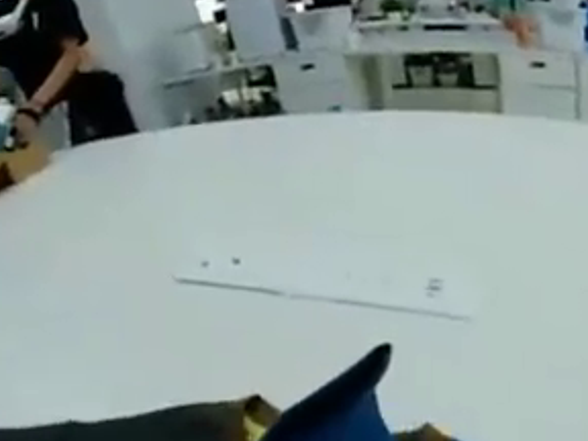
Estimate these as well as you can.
Input: ok so the thin pale sheet at x=325, y=286 and the person at x=23, y=41, which one is further away from the camera in this shot
Output: the person
Input: How far away does the spot at x=133, y=148 sit from the point where this was shot? I need it in centimeters.
Output: 99.7 cm
Input: I'd like the distance from the camera to the spot at x=411, y=219. I need it in centimeters.
Output: 45.7 cm
Input: Quick check: how far is the person at x=23, y=41 from the thin pale sheet at x=325, y=286? I need it in centimeters.
Output: 135.3 cm
Input: Please tell me the depth of the spot at x=186, y=90 as seen from the camera. I need it in centimeters.
Output: 282.9 cm
Input: the depth at the spot at x=72, y=180? I need it in centimeters.
Output: 87.4 cm
Input: From where this photo was taken, how far away is the spot at x=523, y=92? I need it in centimeters.
Output: 184.8 cm
